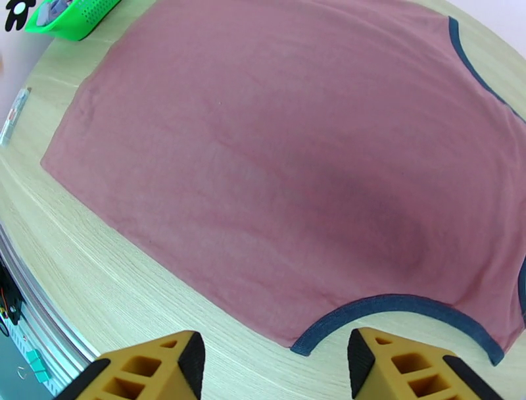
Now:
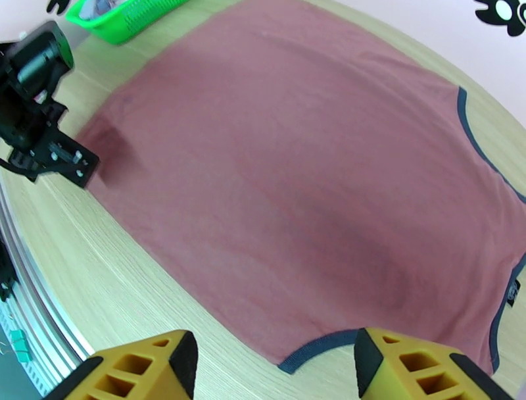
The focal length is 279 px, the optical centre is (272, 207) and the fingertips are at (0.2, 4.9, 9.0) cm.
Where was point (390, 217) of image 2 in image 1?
[394, 163]
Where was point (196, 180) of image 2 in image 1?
[173, 157]
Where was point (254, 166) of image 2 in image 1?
[233, 128]
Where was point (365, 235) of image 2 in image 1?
[369, 187]
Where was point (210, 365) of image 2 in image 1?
[219, 356]
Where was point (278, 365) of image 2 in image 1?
[291, 348]
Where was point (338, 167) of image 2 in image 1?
[327, 114]
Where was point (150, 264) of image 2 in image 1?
[140, 256]
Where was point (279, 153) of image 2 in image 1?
[258, 110]
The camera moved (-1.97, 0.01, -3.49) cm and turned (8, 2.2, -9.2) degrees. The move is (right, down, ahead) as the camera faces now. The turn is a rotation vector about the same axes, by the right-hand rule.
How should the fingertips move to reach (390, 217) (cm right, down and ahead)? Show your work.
Match in image 1: (394, 163)
Lens distortion: small
Corrected for the turn = (394, 163) rotated by (-8, -2.2, 9.2) degrees = (383, 221)
Parallax in x = 383 - 390 = -7 px, too small to triangulate
Depth by eye ≈ 28.6 cm
Right of the camera ≈ 13.0 cm
Down from the camera ≈ 1.1 cm
From the fingertips = (right, down, depth) - fingertips = (13.0, 1.1, 28.6) - (0.2, 4.9, 9.0) = (12.8, -3.8, 19.6) cm
Between the fingers? no
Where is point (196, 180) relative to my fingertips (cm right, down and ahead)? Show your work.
Match in image 1: (173, 157)
Lens distortion: too large to triangulate
Depth by eye ≈ 30.4 cm
Right of the camera ≈ -8.5 cm
Down from the camera ≈ -3.0 cm
From the fingertips = (right, down, depth) - fingertips = (-8.5, -3.0, 30.4) - (0.2, 4.9, 9.0) = (-8.7, -7.9, 21.4) cm
Between the fingers? no
